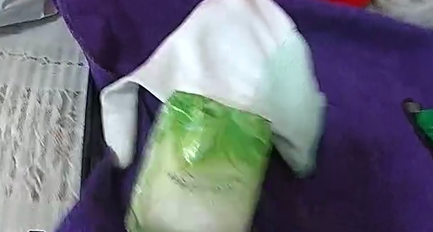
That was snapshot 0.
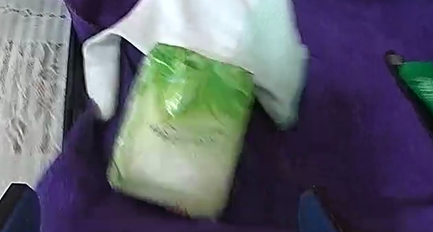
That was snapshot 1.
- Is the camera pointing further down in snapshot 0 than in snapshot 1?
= no
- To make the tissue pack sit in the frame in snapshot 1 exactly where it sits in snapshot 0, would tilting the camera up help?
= yes
